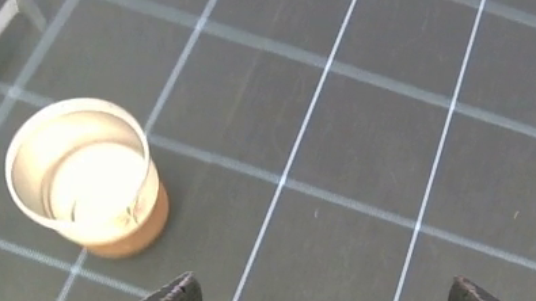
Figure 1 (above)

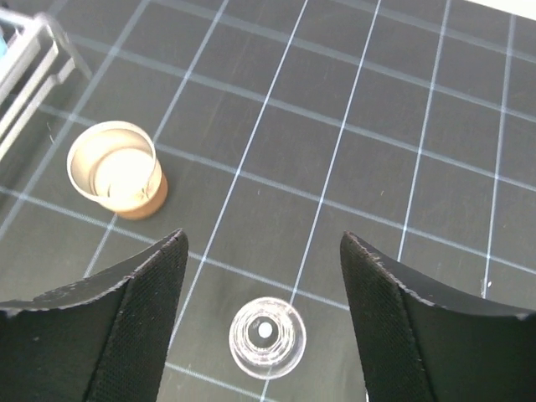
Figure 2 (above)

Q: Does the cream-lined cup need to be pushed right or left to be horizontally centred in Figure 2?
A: right
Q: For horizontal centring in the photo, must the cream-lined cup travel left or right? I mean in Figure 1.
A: right
